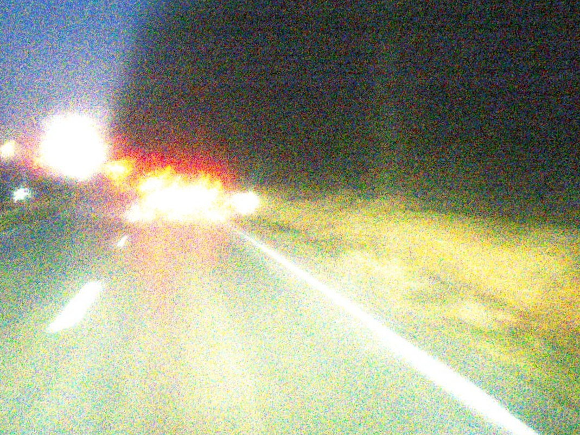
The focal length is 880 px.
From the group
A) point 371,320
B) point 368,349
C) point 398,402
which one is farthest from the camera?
point 371,320

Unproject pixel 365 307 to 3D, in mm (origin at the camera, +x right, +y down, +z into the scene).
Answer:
(946, 1068, 11158)

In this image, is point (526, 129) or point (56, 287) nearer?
point (56, 287)

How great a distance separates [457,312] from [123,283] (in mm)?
5673

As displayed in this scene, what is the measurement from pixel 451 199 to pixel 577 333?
45.7 feet

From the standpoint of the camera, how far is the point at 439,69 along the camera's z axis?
24.3 meters

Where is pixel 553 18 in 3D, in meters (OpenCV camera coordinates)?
(4.70, -3.41, 16.08)

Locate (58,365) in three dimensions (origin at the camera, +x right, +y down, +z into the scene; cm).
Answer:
(-192, 117, 716)

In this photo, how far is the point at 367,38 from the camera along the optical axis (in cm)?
2634

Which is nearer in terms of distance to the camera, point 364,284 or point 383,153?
point 364,284

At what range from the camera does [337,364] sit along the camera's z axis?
758 cm

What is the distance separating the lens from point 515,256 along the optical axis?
40.2 ft

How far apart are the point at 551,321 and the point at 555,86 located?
955 centimetres

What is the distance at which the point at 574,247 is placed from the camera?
11672mm

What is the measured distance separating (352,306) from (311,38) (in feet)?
65.8

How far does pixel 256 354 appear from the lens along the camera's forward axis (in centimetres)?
794

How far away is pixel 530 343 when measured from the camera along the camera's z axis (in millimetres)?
7695

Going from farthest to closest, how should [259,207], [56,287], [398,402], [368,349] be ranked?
[259,207]
[56,287]
[368,349]
[398,402]

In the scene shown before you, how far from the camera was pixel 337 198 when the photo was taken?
32.9 meters

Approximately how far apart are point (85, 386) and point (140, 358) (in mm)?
1170

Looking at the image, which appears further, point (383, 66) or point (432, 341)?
point (383, 66)

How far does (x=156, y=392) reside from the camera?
6831mm

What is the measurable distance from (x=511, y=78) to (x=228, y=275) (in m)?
7.83
